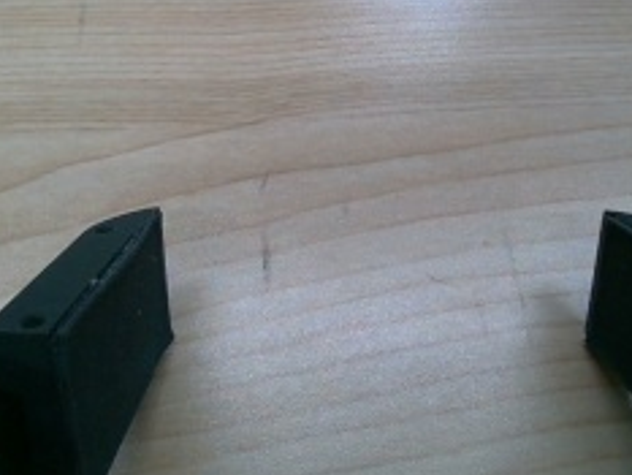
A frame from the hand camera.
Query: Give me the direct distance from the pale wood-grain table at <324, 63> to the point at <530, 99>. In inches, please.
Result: 2
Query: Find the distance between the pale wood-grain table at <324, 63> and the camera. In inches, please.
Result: 5
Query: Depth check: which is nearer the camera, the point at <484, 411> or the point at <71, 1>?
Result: point at <484, 411>
